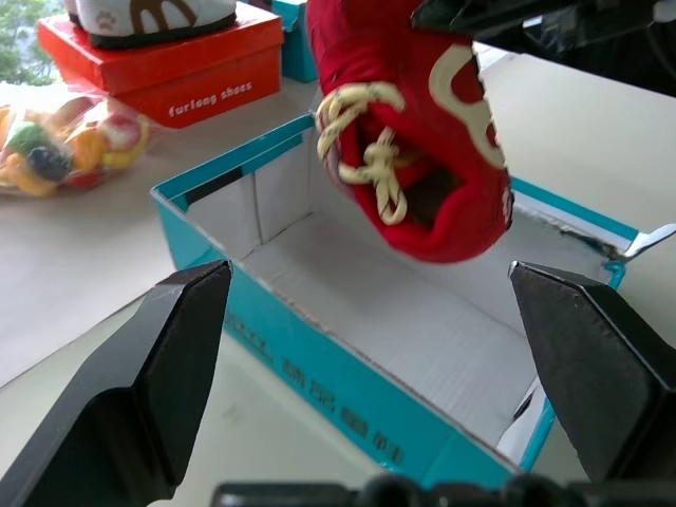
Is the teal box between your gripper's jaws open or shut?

Open

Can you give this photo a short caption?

A red shoe with cream laces is held above an open teal box.

What is the distance between the camera and the shoe @ (421,127)? (Unit: m) Format: JSON

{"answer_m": 0.146}

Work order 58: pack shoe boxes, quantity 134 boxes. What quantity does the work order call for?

134 boxes

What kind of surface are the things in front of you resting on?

A pale, whitish tabletop

depth of the box wall @ (349,379)
(Unit: m) Format: JSON

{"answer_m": 0.166}

Distance between the box wall @ (349,379) and the shoe @ (421,127) please
(Unit: m) Format: JSON

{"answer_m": 0.100}

